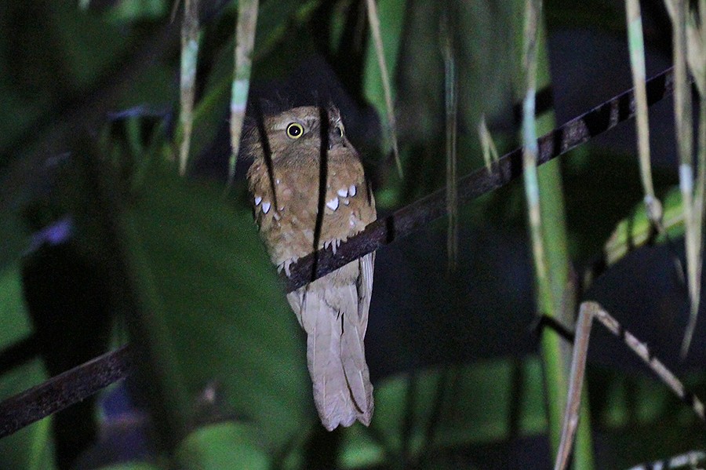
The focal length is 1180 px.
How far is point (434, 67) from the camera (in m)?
0.962
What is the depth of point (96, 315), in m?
1.169
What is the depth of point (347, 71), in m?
1.175
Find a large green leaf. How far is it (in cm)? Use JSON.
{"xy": [224, 307], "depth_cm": 70.2}
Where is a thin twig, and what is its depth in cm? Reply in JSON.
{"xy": [477, 184], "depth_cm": 81.3}
